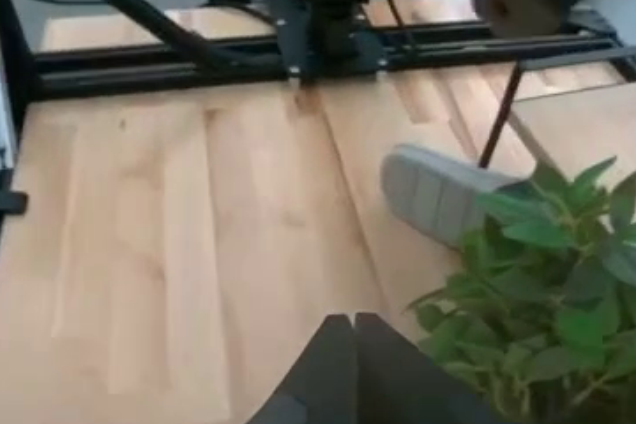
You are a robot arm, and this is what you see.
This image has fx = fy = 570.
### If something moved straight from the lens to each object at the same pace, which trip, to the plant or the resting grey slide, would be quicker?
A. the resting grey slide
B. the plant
B

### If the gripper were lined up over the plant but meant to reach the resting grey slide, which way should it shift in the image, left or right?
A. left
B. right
A

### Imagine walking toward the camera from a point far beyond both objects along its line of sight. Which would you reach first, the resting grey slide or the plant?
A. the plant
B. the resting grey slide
B

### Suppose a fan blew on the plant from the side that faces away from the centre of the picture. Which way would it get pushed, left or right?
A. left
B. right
A

